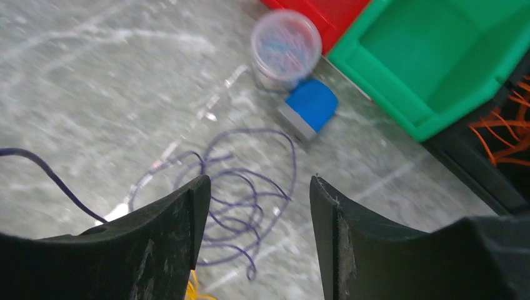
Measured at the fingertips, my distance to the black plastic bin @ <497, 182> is 23.4 cm.
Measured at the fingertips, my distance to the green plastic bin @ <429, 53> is 26.6 cm.
